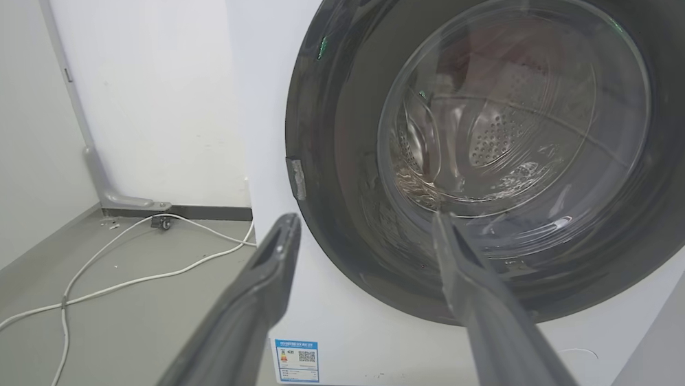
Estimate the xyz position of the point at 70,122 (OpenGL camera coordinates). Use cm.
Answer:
(-78.7, 20.5, -102.8)

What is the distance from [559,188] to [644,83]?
15.2 cm

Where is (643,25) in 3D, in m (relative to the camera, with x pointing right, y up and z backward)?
(0.287, 0.162, -0.288)

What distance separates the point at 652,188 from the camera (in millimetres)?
354

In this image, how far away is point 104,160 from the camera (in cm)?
112.9

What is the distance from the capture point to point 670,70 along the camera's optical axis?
30.1 cm

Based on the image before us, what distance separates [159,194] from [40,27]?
0.539m

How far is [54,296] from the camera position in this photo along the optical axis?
0.889m

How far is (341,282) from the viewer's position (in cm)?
48.1

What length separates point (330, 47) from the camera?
323 mm

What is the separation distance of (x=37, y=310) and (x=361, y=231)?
2.976ft

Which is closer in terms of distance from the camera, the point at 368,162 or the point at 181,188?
the point at 368,162

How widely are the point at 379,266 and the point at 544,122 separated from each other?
0.274 meters

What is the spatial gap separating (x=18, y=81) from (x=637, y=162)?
4.140ft

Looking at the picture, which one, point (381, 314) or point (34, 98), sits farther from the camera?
point (34, 98)

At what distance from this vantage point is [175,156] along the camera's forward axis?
1110mm

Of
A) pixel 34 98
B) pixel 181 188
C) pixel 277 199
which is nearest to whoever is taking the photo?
pixel 277 199

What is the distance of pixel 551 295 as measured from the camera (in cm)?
41.9

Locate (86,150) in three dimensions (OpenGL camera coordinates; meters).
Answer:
(-0.782, 0.130, -1.085)

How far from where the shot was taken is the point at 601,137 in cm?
37.6

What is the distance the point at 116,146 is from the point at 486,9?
1153 millimetres

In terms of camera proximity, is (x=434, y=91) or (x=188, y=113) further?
(x=188, y=113)

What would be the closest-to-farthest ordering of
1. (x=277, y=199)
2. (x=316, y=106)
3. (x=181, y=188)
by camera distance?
(x=316, y=106) → (x=277, y=199) → (x=181, y=188)
